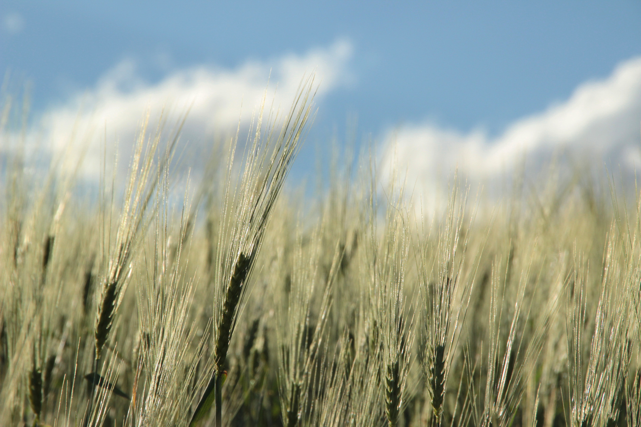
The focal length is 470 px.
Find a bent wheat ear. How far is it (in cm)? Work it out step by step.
Position in the image: (231, 308)
Opposite edges: (217, 369), (243, 254)
Size in pixels = √((243 − 217)² + (369 − 254)²) = 118 px
True size ≈ 7.5 cm
Distance = focal length × true size ÷ size in pixels = 470 × 7.5 ÷ 118 = 29.9 cm
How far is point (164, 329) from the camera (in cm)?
32.3
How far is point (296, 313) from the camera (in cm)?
38.1
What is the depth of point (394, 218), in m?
0.356
